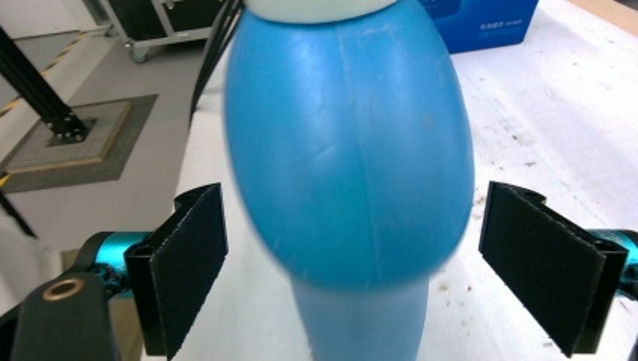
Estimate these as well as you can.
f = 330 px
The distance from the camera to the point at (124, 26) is 148.9cm.
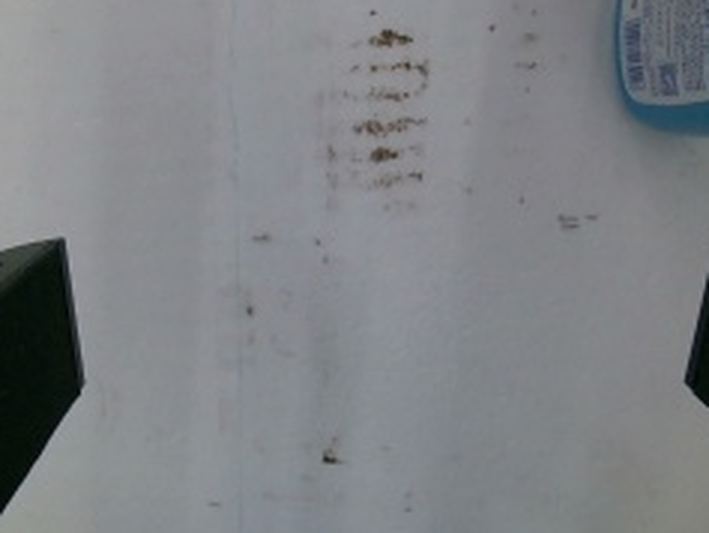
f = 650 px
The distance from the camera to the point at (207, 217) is 26.9cm.
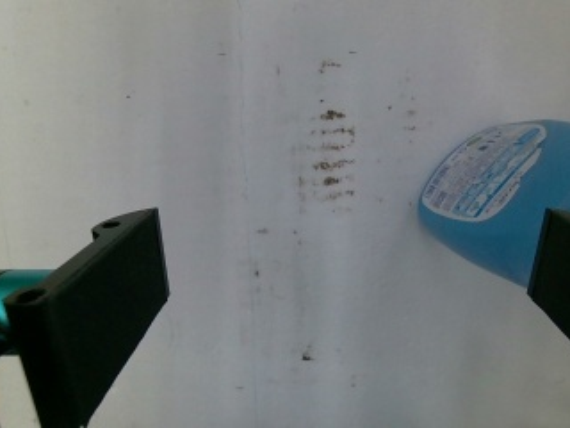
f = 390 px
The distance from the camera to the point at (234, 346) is 29.8cm.
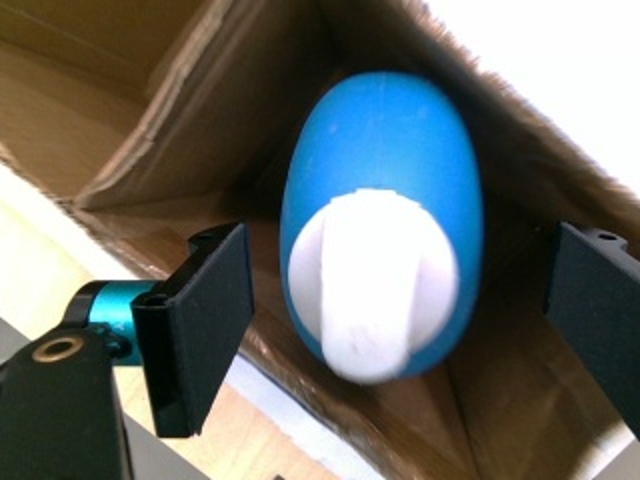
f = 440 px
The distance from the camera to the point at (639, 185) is 24.9cm.
